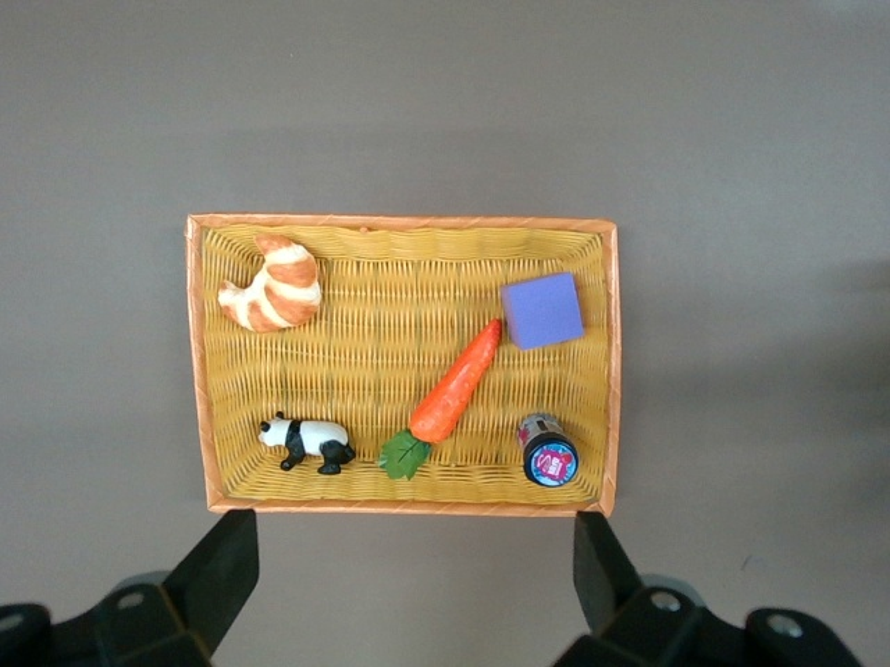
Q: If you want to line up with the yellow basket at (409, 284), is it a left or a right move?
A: I'd say left.
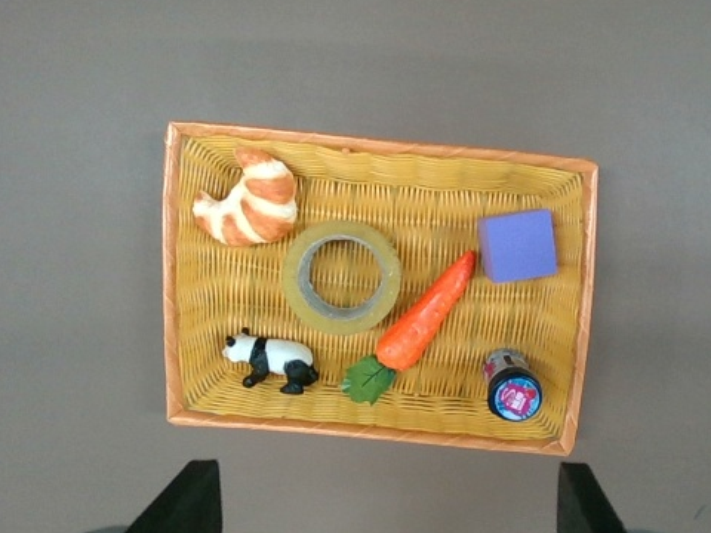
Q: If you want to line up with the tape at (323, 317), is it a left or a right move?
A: I'd say left.
